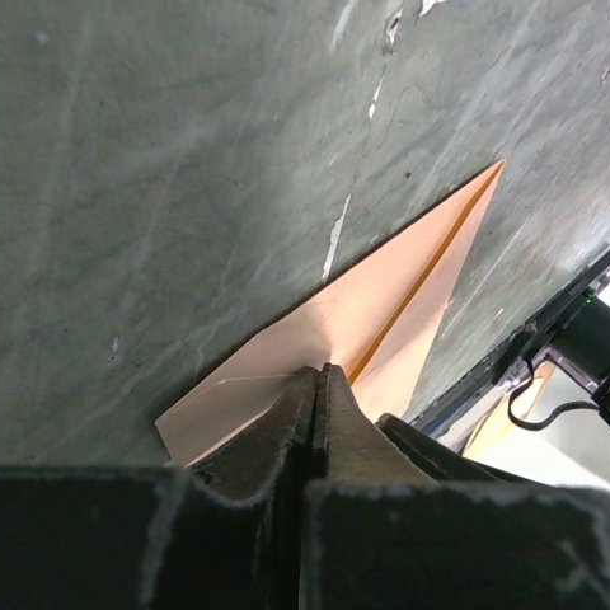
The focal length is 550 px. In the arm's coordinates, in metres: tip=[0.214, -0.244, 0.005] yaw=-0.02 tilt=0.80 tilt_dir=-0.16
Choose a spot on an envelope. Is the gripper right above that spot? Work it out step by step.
Envelope: at (375, 299)
Where the gripper would land: (310, 366)
Error right in the image ≈ 0.024 m
Error up in the image ≈ 0.010 m
Image right, in the arm's axes = (cos(yaw), sin(yaw)) = (cos(-0.02), sin(-0.02)) = (1.000, -0.020)
Image up, in the arm's axes = (-sin(yaw), cos(yaw)) = (0.020, 1.000)
Move = error right × image right + error up × image up = 0.024 × (1.000, -0.020) + 0.010 × (0.020, 1.000) = (0.024, 0.010) m
New position = tip + move = (0.214, -0.244) + (0.024, 0.010) = (0.238, -0.234) m
Length of the move = √(0.024² + 0.010²) = 0.026 m
Lined up (within 0.02 m)? 0.026 ≥ 0.02, so no
